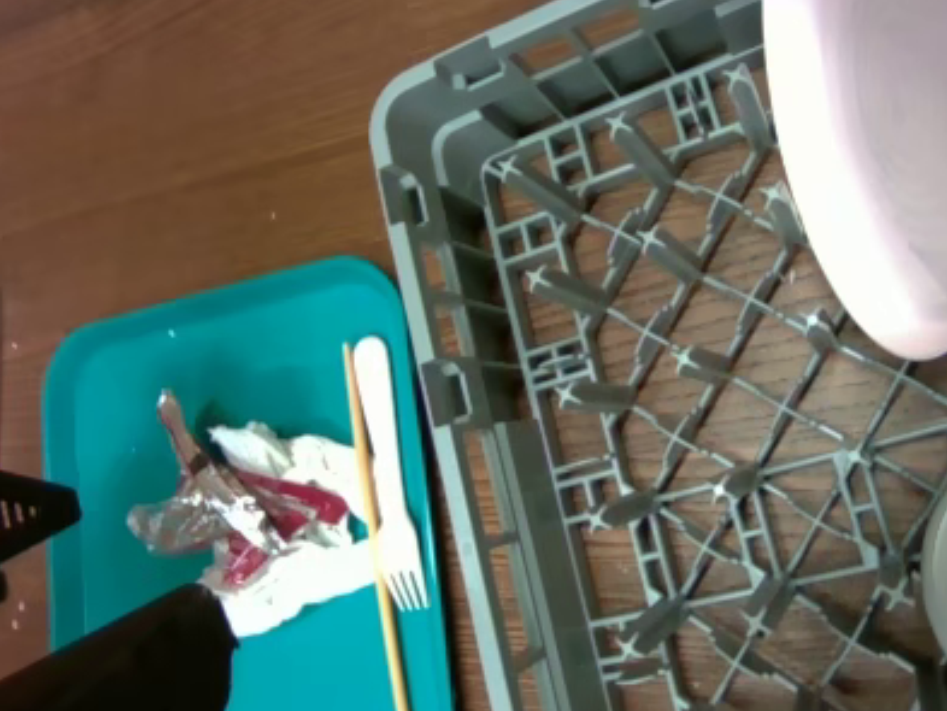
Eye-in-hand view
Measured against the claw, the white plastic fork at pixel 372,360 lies left.
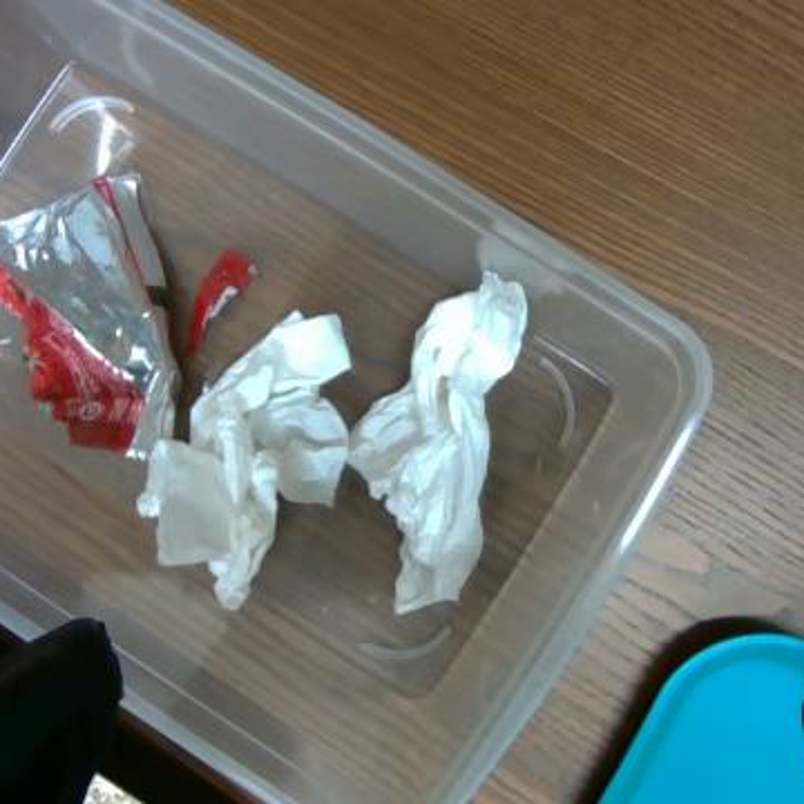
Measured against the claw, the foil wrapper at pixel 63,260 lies left.
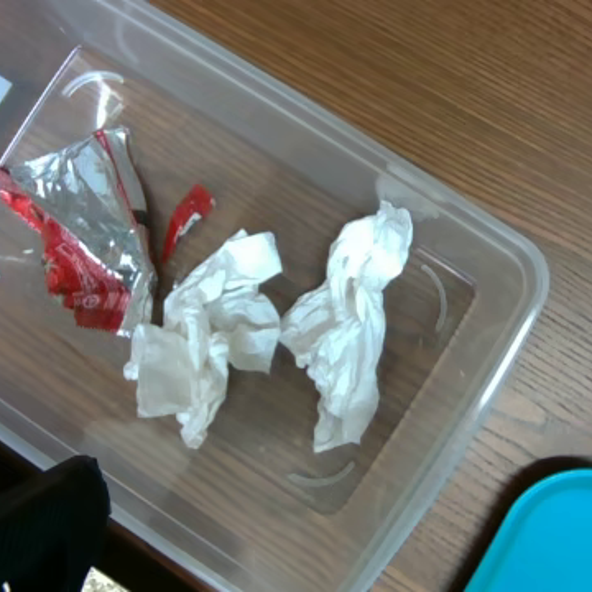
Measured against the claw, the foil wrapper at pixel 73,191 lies left.
